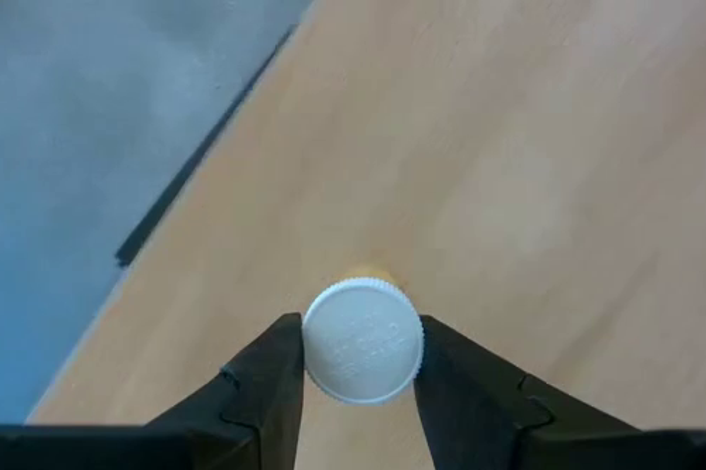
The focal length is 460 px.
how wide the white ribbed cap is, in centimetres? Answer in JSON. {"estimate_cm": 2.6}
